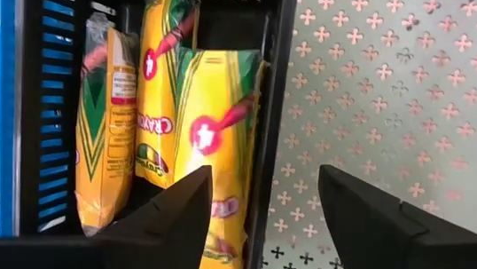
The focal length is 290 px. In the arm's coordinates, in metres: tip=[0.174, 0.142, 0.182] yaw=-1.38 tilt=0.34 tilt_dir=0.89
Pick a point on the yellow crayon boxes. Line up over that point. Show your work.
Yellow crayon boxes: pixel (207, 140)
Going straight down, the gripper lands at: (267, 175)
Gap right in the image ≈ -0.023 m
Gap up in the image ≈ 0.013 m
Image right, in the arm's axes = (cos(yaw), sin(yaw)) = (cos(-1.38), sin(-1.38)) = (0.190, -0.982)
Image up, in the arm's axes = (-sin(yaw), cos(yaw)) = (0.982, 0.190)
Move = gap right · image right + gap up · image up = -0.023 · (0.190, -0.982) + 0.013 · (0.982, 0.190) = (0.008, 0.025) m
Goal = tip + move = (0.174, 0.142) + (0.008, 0.025) = (0.182, 0.167) m
Distance to move = √(0.008² + 0.025²) = 0.026 m
Lined up before the move (within 0.02 m)? 0.026 ≥ 0.02, so no
